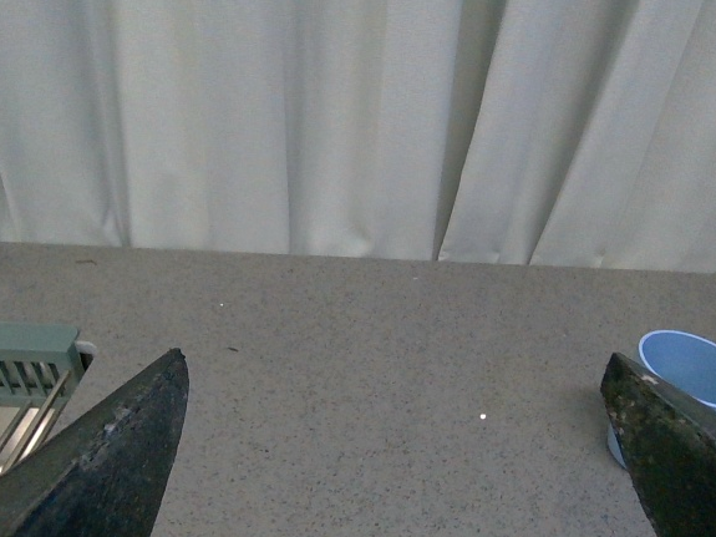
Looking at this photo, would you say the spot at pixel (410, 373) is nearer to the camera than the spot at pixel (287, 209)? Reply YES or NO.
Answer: YES
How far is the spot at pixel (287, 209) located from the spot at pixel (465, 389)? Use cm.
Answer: 30.3
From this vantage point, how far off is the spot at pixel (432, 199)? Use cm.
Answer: 61.7
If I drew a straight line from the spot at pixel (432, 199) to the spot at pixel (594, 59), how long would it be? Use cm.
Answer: 22.9
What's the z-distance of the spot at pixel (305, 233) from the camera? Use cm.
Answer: 64.7
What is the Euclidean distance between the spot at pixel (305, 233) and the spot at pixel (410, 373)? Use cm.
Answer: 24.7
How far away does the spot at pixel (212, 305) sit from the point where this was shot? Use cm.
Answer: 55.4
